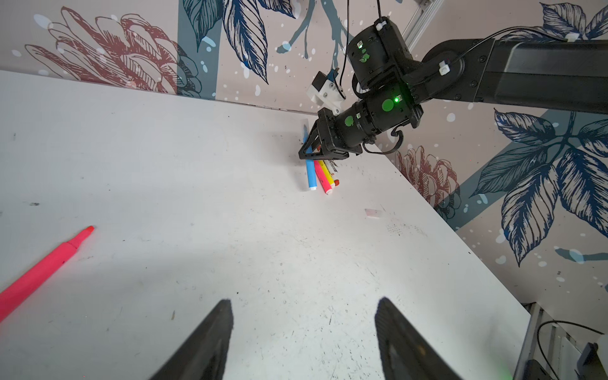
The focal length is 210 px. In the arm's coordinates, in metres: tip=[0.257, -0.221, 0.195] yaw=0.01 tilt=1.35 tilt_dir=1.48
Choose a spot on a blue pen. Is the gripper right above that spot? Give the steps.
Blue pen: at (309, 151)
Where the gripper would land: below the picture
Error right in the picture ~ 0.066 m
Error up in the picture ~ 0.313 m
Picture right, in the arm's axes = (cos(yaw), sin(yaw)) = (cos(0.01), sin(0.01)) = (1.000, 0.010)
Picture up, in the arm's axes = (-sin(yaw), cos(yaw)) = (-0.010, 1.000)
Move = error right * picture right + error up * picture up = 0.066 * (1.000, 0.010) + 0.313 * (-0.010, 1.000) = (0.063, 0.314) m
Target = tip + move = (0.257, -0.221) + (0.063, 0.314) = (0.320, 0.093) m
Length of the move = sqrt(0.063**2 + 0.314**2) = 0.320 m
Lined up (within 0.02 m)? 0.320 >= 0.02, so no
